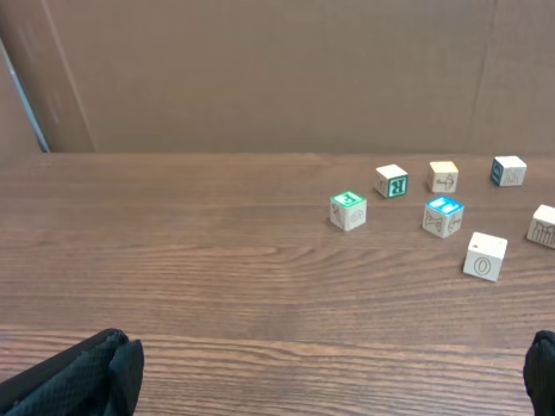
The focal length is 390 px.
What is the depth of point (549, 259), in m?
0.372
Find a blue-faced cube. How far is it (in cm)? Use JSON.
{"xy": [443, 209], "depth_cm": 40.3}
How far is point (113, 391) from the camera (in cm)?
8.7
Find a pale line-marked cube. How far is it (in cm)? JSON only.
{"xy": [486, 252], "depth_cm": 34.4}
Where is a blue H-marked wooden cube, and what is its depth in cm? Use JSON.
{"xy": [510, 167], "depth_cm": 48.1}
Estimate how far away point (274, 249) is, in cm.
40.4
